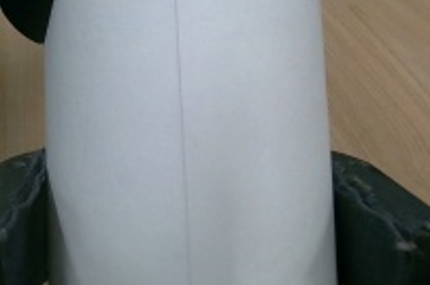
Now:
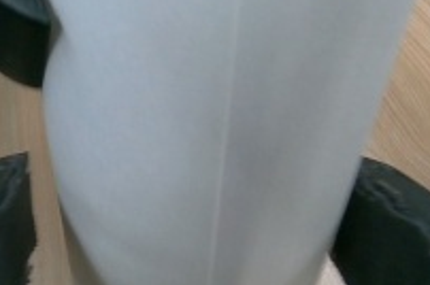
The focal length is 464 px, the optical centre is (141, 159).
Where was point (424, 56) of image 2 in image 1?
[402, 118]
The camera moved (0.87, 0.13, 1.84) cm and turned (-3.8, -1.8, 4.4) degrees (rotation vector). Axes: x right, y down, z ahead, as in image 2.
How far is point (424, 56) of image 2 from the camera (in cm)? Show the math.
In image 1: (402, 118)
Lens distortion: small
With the camera's turn undone = (402, 118) rotated by (3.8, 1.8, -4.4) degrees = (419, 65)
Parallax in y = 65 - 56 = 9 px, too small to triangulate
Depth by eye: about 23.9 cm
